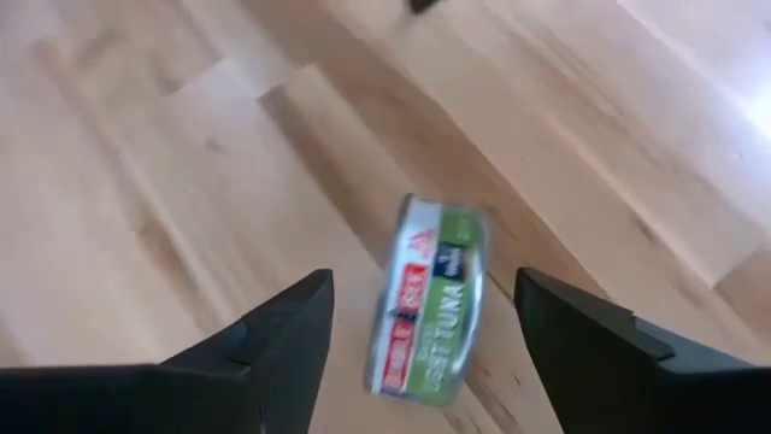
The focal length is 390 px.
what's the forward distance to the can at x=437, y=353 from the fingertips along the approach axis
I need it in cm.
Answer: 0.6 centimeters
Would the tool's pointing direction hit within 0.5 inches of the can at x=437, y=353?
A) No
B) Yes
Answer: A
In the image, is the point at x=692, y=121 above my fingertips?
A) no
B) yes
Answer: B
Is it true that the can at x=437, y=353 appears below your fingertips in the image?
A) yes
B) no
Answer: A
